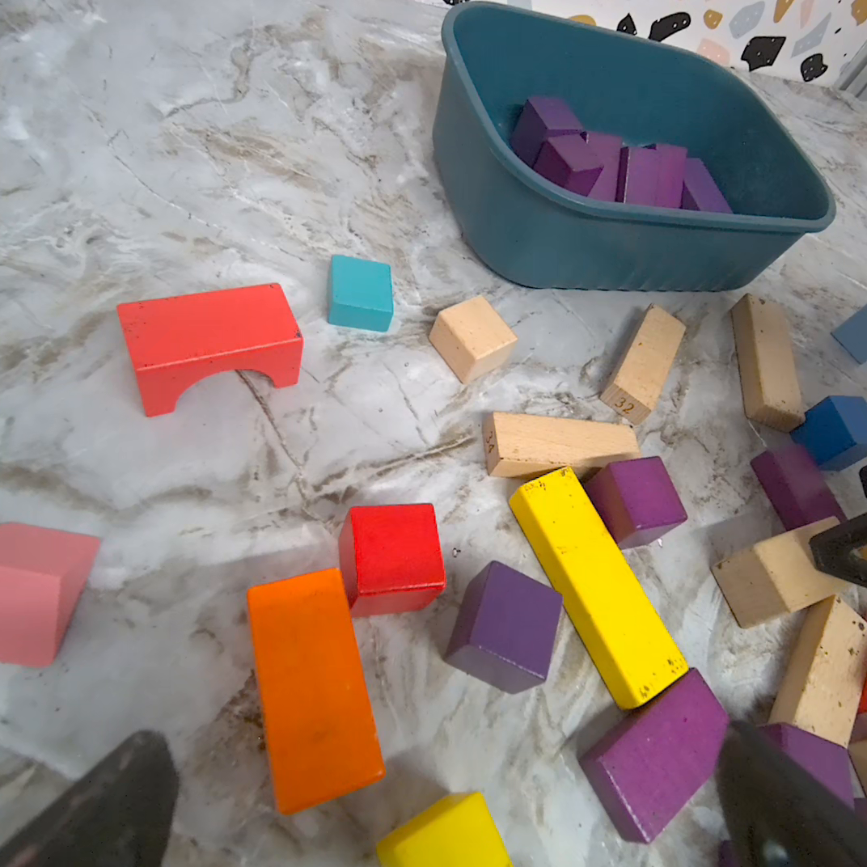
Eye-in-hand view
Query: Measuring in pixels up from the bottom edge of the photo, is the yellow bar near x=614, y=617 at a lesser height than the red block near x=205, y=334? Return JSON.
Result: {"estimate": "yes"}
Query: Which way should the camera pan to bring the purple bar near x=652, y=762 to the centre of the view, right or left? Return JSON.
Result: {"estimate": "right"}
Query: If this photo were rotated 90 degrees clockwise, would the yellow bar near x=614, y=617 end up nearer the bottom or top? Return JSON.
Result: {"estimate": "bottom"}
Query: Packing a shelf left to right in the order shown in the photo, does the orange block near x=323, y=738 go in before or after the purple bar near x=652, y=762? Return JSON.
Result: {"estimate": "before"}
Query: Which side of the orange block near x=323, y=738 would I tap, left or right as seen in the image, to move it farther from the yellow bar near x=614, y=617? Return JSON.
Result: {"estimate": "right"}
Query: If y increases upward from the bottom of the image, is the y of the red block near x=205, y=334 minus the y of the yellow bar near x=614, y=617 negative or positive? Return JSON.
Result: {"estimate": "positive"}
